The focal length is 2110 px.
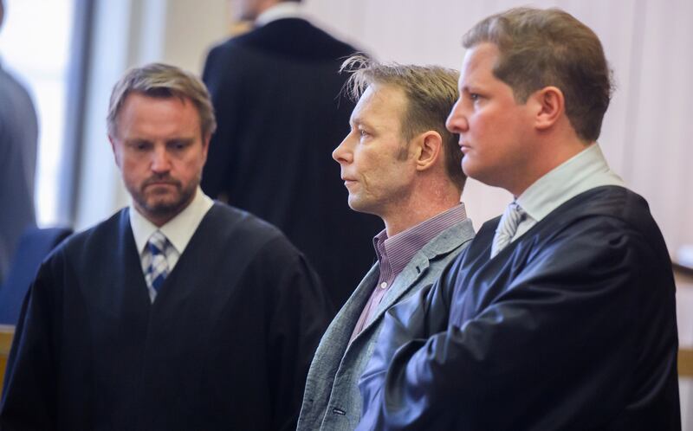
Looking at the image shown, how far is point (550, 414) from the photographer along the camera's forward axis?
8.65ft

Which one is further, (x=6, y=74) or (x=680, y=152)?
(x=680, y=152)

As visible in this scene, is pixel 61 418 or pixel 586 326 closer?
pixel 586 326

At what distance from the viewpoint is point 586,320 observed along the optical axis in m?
2.61

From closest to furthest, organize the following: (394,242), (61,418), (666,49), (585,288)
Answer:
(585,288) < (394,242) < (61,418) < (666,49)

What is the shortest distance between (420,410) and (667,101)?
5.84 m

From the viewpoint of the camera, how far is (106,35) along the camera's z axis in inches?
336

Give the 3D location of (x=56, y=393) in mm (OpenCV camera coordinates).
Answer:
(-650, 399, 4738)

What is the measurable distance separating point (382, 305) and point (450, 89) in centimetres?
47

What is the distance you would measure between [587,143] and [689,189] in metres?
5.66

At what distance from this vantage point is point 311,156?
590cm

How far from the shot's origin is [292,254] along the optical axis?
4.74 m

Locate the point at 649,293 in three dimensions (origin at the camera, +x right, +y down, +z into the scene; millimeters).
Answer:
(384, 99, 2678)

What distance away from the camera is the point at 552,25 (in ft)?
9.33

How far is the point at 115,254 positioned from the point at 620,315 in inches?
92.0

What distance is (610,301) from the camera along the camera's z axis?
103 inches

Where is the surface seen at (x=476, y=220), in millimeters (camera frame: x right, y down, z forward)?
(504, 18, 8172)

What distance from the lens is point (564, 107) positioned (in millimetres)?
2861

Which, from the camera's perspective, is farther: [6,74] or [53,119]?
[53,119]

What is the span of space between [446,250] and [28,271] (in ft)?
8.88

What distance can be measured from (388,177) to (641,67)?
4826 millimetres

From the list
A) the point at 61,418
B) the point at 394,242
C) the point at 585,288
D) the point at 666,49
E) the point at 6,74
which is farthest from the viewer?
the point at 666,49

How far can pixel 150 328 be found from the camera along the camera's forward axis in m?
4.56
